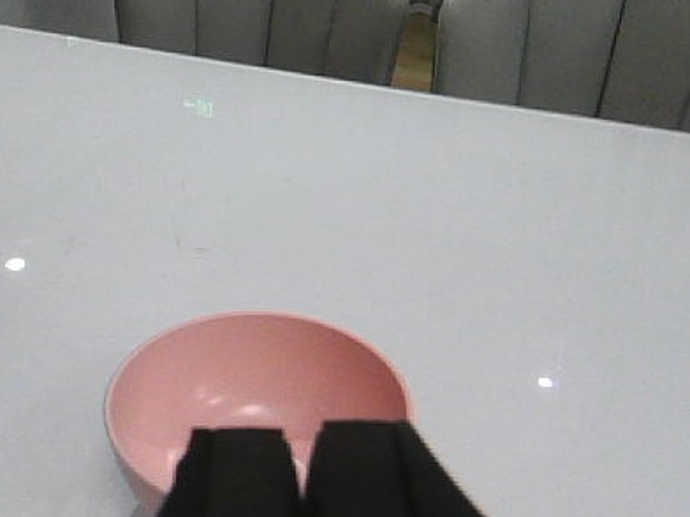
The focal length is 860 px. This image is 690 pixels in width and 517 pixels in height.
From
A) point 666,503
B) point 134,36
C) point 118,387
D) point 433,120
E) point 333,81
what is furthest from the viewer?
point 134,36

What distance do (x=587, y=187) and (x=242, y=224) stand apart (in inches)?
11.83

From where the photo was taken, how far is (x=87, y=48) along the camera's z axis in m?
0.964

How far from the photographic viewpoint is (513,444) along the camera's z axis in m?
0.458

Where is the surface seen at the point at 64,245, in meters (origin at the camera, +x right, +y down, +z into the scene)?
(-0.195, -0.009, 0.590)

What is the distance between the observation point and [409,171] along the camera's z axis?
2.447 ft

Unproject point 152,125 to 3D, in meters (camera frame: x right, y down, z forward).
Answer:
(-0.177, -0.122, 0.785)

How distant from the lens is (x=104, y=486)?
1.324ft

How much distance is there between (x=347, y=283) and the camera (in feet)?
1.905

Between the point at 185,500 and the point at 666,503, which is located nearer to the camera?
the point at 185,500

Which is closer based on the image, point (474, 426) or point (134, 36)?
point (474, 426)

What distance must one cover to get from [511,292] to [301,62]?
90.6 cm

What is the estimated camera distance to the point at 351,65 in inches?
52.13

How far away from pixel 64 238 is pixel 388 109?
1.260 feet

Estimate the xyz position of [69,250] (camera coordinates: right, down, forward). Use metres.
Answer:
(-0.189, -0.005, 0.583)

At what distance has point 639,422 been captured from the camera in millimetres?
484

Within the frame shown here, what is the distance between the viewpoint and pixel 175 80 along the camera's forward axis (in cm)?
89.5

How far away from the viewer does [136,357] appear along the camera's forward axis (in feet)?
1.302

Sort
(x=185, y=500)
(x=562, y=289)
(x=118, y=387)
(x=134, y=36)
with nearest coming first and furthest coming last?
1. (x=185, y=500)
2. (x=118, y=387)
3. (x=562, y=289)
4. (x=134, y=36)

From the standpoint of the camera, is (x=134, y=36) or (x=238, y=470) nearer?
(x=238, y=470)

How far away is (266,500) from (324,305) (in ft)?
1.506

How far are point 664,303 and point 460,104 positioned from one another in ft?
1.206

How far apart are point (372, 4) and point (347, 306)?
0.827 meters
